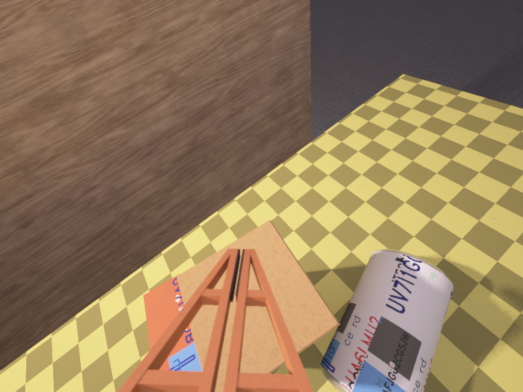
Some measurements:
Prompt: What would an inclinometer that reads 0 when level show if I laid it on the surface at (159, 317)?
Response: 0°

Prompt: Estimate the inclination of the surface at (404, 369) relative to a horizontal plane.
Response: 20°

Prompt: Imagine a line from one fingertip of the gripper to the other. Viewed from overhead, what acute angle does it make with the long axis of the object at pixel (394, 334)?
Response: 55°

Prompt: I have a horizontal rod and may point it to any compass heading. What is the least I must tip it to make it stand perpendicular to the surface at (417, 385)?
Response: 45°

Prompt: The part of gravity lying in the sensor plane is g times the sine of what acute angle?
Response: 35°

